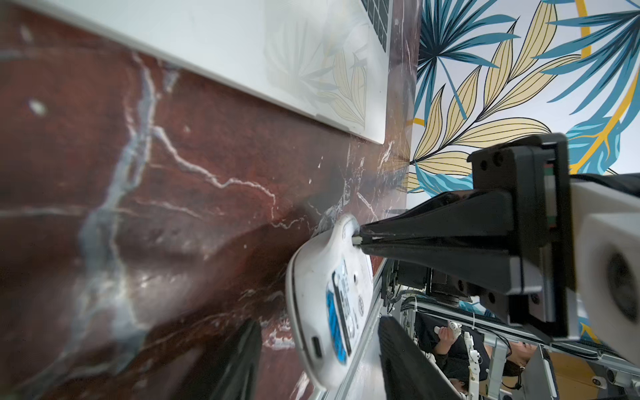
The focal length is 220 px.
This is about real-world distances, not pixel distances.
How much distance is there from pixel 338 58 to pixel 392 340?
0.489 feet

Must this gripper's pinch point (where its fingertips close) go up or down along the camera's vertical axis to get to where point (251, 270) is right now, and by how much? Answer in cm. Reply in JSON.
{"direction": "up", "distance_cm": 2.0}

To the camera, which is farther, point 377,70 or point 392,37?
point 392,37

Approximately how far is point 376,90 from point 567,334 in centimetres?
21.6

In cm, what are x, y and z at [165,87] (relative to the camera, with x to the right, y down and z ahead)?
(-4.4, -3.0, 6.4)

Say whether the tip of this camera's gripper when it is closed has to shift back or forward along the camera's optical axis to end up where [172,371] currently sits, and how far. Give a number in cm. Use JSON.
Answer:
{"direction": "back", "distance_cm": 2.1}

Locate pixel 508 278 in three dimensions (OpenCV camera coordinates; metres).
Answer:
(0.095, 0.038, 0.113)

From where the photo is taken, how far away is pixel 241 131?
0.091 meters

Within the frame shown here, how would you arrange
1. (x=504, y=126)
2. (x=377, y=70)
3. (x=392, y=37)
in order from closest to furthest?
(x=377, y=70) → (x=392, y=37) → (x=504, y=126)

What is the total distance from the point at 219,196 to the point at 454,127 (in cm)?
76.2

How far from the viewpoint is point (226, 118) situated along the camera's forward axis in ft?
0.275

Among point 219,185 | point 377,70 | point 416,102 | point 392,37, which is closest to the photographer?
point 219,185

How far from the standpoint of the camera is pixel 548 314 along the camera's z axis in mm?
117

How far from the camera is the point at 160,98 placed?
0.064 m

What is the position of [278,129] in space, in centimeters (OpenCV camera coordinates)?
(-2.1, -3.3, 11.1)

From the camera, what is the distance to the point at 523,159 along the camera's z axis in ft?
0.363

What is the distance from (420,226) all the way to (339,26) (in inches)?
5.03

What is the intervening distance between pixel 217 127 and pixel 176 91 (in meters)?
0.016

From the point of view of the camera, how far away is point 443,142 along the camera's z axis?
0.690 m

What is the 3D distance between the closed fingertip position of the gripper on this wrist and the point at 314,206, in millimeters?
74

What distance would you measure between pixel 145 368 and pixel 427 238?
137mm

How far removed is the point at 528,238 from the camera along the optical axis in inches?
4.38

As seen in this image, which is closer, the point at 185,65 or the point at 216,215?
the point at 185,65

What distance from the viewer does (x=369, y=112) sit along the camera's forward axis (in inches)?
8.53

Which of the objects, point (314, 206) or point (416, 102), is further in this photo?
point (416, 102)

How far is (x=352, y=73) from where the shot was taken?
0.170 metres

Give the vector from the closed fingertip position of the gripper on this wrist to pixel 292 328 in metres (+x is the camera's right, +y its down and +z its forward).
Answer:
(-0.010, -0.003, -0.008)
